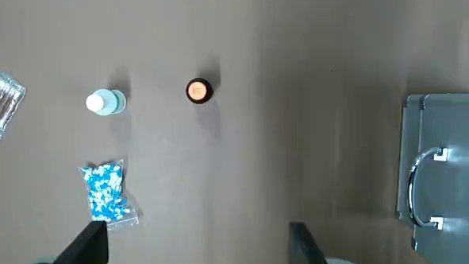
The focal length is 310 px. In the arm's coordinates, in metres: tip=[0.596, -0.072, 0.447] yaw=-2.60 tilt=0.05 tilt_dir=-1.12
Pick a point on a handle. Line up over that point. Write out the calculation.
Handle: at (436, 153)
Where the gripper would land: (215, 135)
Gap right in the picture ≈ 0.307 m
Gap up in the picture ≈ -0.006 m
Picture right, in the arm's axes = (cos(yaw), sin(yaw)) = (cos(-2.60), sin(-2.60)) = (-0.857, -0.516)
Picture up, in the arm's axes = (-sin(yaw), cos(yaw)) = (0.516, -0.857)
Move = gap right × picture right + gap up × picture up = 0.307 × (-0.857, -0.516) + (-0.006) × (0.516, -0.857) = (-0.266, -0.153) m
Goal = tip + move = (0.596, -0.072) + (-0.266, -0.153) = (0.330, -0.225) m
Length of the move = √((-0.266)² + (-0.153)²) = 0.307 m
Lined up already (within 0.02 m)? 0.307 ≥ 0.02, so no
